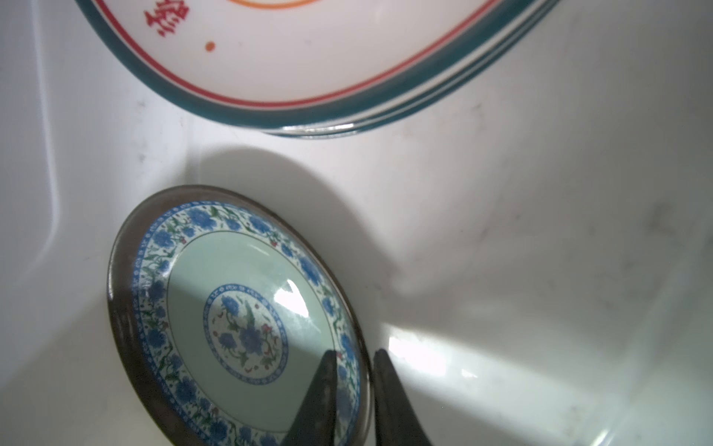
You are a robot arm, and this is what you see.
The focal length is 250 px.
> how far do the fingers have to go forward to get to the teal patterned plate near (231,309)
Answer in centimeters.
4 cm
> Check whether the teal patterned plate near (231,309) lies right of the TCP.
No
